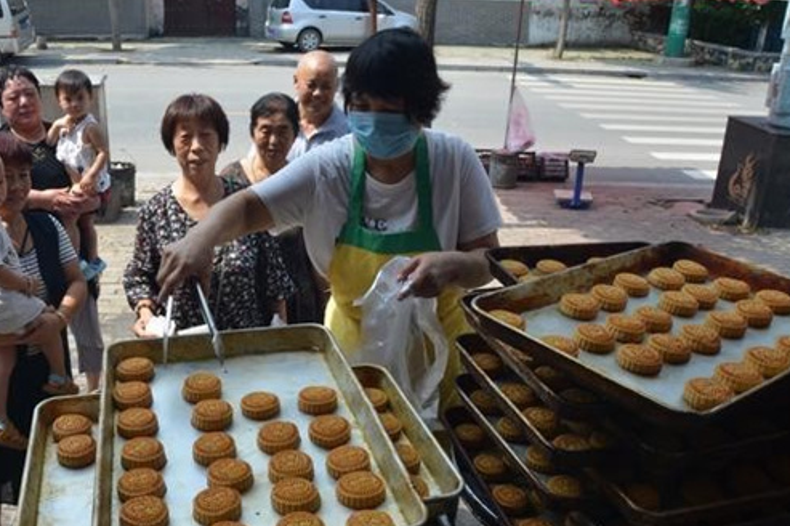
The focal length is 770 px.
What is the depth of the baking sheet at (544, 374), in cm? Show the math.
Endpoints: (472, 334), (599, 417)
Actual size ≈ 32.4 cm
Apparent size = √((599 - 472)² + (417 - 334)²) = 152 px
Depth = focal length × actual size / apparent size = 770 × 32.4 / 152 = 164.1 cm
